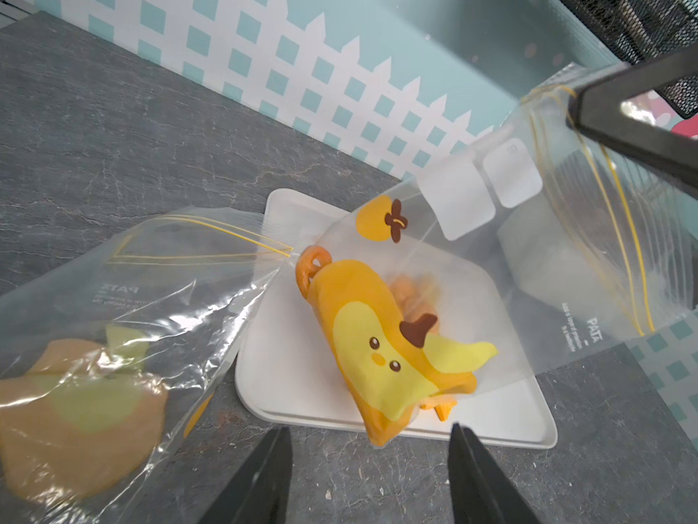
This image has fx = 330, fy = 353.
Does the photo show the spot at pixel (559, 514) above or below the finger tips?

below

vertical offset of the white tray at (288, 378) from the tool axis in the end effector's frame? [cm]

down 12.0 centimeters

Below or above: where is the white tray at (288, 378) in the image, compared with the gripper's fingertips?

above

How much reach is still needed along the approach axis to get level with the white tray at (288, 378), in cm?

about 14.3 centimeters

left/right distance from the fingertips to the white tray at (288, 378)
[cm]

left 6.5 centimeters

